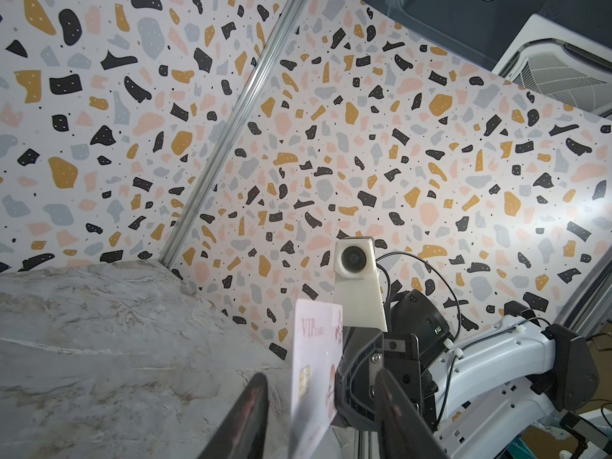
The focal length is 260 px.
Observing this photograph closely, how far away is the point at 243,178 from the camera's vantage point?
810 mm

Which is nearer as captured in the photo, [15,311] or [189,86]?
[15,311]

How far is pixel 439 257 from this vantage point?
26.80 inches

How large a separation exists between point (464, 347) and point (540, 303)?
0.486 meters

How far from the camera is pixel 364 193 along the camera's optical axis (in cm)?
73.4

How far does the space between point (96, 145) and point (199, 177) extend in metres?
0.292

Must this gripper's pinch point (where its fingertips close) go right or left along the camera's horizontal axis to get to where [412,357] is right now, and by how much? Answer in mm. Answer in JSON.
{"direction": "right", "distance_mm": 84}

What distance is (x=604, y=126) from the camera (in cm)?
59.3

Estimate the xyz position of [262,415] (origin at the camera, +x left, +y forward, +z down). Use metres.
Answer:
(0.014, 0.082, 0.056)

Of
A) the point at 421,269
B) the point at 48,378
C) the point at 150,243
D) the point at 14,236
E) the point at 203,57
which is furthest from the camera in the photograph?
the point at 150,243

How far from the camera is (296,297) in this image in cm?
76.6

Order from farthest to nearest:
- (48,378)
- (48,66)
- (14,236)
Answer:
(14,236) → (48,66) → (48,378)

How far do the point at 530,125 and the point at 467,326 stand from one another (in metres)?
0.510

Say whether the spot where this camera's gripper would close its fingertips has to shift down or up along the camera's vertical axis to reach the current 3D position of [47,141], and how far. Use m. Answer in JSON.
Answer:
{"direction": "up", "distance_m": 0.191}

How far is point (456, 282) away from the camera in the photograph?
0.667 metres

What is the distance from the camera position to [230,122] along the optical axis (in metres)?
0.792

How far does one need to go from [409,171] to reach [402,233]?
0.162 metres

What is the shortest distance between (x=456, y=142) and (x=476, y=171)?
0.091 metres

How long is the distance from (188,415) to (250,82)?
2.541ft

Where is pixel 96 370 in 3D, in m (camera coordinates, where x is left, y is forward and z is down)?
(0.318, 0.402, 0.201)

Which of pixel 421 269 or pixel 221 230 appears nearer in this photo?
pixel 421 269

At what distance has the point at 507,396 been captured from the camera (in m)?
0.347

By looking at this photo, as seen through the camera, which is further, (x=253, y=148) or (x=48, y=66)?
(x=253, y=148)

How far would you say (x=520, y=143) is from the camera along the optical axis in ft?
2.109

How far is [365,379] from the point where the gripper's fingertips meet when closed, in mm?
109

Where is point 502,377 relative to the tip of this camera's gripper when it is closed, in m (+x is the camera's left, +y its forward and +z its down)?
(-0.245, 0.215, 0.120)

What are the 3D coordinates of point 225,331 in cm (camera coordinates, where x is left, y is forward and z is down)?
(20.3, 65.6, 24.3)
